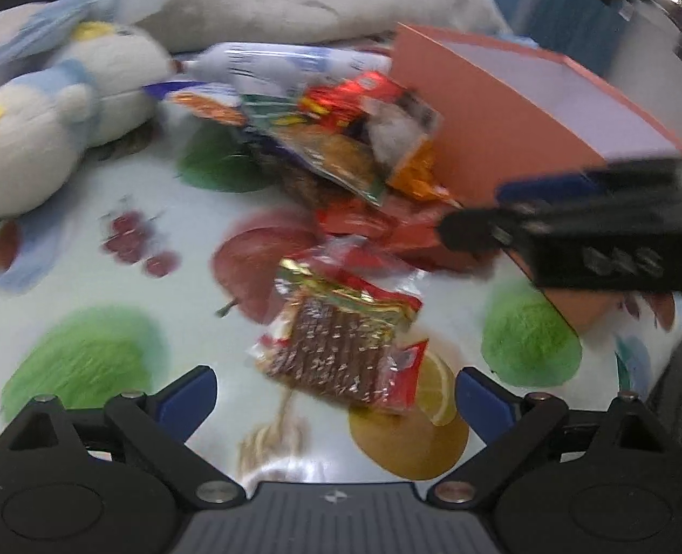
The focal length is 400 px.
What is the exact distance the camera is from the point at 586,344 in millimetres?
267

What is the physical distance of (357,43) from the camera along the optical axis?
0.578 meters

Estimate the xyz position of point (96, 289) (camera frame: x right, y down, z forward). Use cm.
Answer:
(-15.1, 0.8, 21.8)

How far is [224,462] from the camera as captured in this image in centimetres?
17.0

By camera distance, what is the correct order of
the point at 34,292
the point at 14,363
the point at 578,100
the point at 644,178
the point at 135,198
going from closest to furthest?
the point at 644,178, the point at 14,363, the point at 34,292, the point at 135,198, the point at 578,100

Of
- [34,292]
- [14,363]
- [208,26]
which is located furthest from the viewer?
[208,26]

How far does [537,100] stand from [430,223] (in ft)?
1.356

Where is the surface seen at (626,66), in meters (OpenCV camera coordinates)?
(1.684, -1.239, 1.684)

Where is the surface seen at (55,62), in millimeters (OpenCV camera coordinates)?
(-236, -179, 236)

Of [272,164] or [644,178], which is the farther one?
[272,164]

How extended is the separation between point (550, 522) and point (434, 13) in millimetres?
816

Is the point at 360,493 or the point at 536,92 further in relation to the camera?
the point at 536,92

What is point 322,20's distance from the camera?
50.9cm

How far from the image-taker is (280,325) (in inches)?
8.93

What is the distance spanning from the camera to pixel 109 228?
0.826 feet

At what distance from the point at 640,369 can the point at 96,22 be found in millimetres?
556

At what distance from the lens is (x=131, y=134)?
0.326m

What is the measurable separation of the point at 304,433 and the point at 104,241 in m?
0.185

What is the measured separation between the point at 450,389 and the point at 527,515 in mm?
177

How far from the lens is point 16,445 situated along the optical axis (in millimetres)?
63

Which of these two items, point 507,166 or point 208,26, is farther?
point 208,26

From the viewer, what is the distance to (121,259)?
0.238 metres
